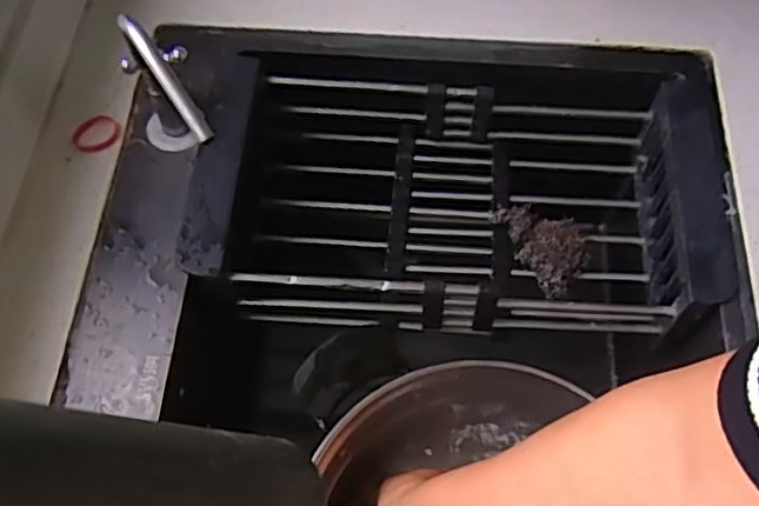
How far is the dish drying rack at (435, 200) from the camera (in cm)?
55.8
